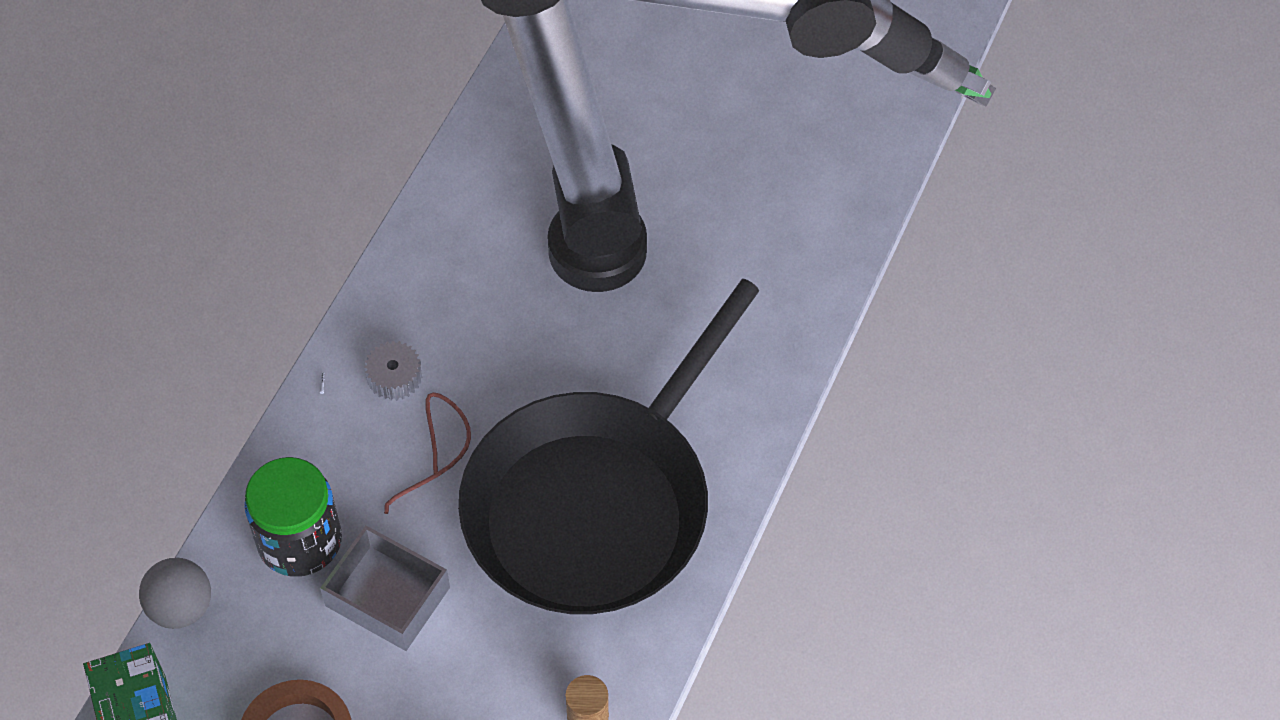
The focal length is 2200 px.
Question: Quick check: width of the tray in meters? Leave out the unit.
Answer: 0.10

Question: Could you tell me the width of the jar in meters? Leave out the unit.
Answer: 0.08

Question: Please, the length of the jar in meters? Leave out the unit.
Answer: 0.12

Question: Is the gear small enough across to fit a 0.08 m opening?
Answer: yes

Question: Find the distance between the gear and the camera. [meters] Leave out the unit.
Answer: 2.21

